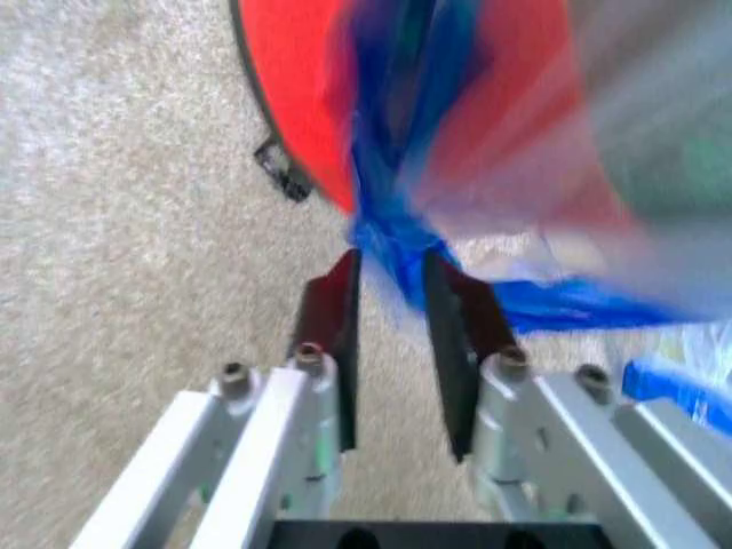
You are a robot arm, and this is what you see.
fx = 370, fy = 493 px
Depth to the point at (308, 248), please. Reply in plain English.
0.371 metres.

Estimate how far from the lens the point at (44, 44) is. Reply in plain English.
The camera is 0.307 metres from the point at (44, 44).

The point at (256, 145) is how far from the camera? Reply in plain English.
0.369 metres.

